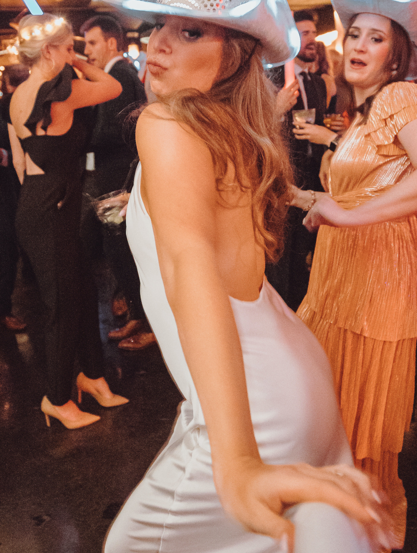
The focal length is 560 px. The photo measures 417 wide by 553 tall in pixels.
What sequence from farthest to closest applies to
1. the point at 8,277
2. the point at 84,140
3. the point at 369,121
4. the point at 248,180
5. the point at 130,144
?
the point at 8,277 → the point at 84,140 → the point at 130,144 → the point at 369,121 → the point at 248,180

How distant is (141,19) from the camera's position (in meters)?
1.15

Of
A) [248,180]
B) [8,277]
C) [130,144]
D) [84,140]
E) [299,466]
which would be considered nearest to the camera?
[299,466]

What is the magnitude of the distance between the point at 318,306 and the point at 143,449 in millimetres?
1216

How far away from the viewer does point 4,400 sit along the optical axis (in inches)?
122

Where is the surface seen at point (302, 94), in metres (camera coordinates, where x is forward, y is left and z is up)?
(3.91, -0.66, 1.29)

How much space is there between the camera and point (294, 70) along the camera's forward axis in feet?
13.2

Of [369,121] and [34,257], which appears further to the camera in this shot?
[34,257]

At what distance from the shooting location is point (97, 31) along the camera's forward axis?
11.5ft

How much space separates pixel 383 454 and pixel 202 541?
997 millimetres

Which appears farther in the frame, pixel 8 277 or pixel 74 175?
pixel 8 277

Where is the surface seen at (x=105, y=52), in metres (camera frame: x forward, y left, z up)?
(3.55, 0.66, 1.44)

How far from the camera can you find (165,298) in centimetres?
93

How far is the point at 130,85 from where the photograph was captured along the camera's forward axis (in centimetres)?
345

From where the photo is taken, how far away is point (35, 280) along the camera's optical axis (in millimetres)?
5271

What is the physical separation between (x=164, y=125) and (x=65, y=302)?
1921 millimetres

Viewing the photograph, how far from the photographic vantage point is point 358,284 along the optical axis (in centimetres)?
166

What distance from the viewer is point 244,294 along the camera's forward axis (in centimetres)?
93

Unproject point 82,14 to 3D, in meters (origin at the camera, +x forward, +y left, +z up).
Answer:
(13.85, 3.16, 6.60)

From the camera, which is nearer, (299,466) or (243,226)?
(299,466)

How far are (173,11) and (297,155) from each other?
3.19m

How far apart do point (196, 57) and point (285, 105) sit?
7.22 feet

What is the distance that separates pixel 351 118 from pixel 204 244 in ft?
4.07
